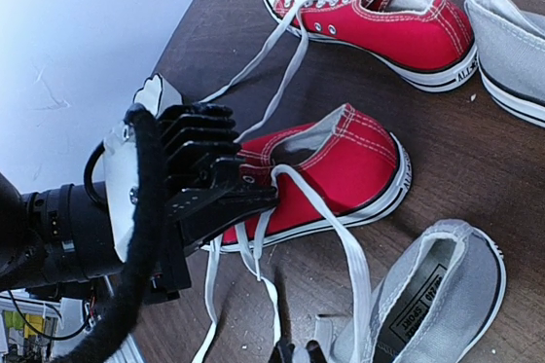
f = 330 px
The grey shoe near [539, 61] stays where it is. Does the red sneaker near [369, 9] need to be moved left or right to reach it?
right
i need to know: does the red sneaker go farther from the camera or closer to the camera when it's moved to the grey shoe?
closer
